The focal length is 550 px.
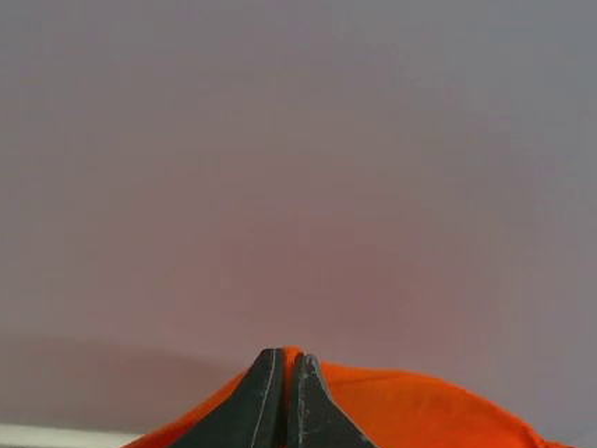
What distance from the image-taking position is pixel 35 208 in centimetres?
33.0

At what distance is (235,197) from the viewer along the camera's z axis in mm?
348

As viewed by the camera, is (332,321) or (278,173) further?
(332,321)

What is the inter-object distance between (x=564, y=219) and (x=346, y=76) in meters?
0.234

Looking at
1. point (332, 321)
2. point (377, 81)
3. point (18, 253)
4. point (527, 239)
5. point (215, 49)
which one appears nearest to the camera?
point (215, 49)

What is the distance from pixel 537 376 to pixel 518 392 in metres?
0.043

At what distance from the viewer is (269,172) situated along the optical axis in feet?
1.106

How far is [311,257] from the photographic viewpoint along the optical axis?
40.2 cm

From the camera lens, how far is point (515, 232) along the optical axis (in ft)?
1.380

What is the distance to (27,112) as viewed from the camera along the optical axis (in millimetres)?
284

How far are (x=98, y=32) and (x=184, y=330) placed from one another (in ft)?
0.837

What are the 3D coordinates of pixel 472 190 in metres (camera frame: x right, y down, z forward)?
(0.121, -0.023, 0.377)

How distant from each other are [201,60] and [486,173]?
202 millimetres

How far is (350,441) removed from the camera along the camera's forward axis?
0.082 m

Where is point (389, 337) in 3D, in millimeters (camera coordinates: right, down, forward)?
(87, 108, 507)

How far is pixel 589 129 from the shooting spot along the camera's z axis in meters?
0.355

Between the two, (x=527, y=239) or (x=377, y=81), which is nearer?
(x=377, y=81)

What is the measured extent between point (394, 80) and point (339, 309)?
21.9cm

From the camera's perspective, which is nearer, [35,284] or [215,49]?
[215,49]

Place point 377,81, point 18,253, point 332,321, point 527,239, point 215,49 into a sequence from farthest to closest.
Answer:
point 332,321, point 527,239, point 18,253, point 377,81, point 215,49

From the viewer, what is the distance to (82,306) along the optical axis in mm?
404

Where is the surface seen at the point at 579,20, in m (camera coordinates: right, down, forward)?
(0.152, -0.110, 0.296)

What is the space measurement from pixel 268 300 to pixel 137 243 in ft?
0.387
